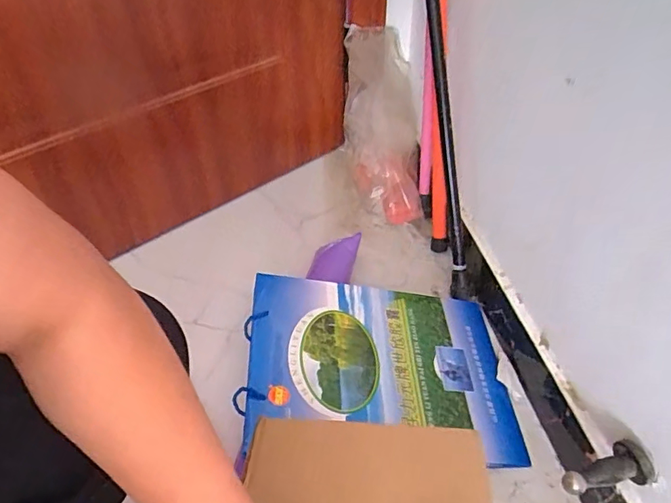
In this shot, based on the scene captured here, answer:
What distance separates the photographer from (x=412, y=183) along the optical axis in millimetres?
929

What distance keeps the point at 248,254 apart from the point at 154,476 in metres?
0.589

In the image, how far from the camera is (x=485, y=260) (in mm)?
742

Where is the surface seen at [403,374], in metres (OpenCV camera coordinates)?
(0.089, 0.161, 0.658)

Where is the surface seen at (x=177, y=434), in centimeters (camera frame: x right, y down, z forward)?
(-10.0, 11.5, 31.1)

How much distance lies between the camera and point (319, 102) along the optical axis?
110.2 centimetres

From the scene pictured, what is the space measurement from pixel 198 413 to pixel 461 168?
583 mm

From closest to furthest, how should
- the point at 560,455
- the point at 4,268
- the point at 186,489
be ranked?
the point at 4,268 < the point at 186,489 < the point at 560,455

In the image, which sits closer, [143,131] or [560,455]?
[560,455]

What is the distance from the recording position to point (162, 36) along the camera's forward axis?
0.799m

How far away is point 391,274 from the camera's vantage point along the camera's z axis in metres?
0.833

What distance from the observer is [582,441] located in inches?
22.20

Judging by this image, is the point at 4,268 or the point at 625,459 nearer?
the point at 4,268

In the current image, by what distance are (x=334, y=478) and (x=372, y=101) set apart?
2.317 feet

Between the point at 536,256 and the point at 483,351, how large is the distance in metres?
0.150

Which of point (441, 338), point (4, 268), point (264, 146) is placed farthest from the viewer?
point (264, 146)

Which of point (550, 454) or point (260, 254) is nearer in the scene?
point (550, 454)

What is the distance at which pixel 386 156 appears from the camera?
94.4 centimetres

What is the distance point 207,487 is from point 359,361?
0.365m

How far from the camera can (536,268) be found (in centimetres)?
69.0

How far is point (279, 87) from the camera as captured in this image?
3.525ft

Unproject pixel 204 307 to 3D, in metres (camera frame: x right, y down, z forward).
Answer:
(-0.210, 0.088, 0.794)

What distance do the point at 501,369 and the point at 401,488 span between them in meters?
0.316
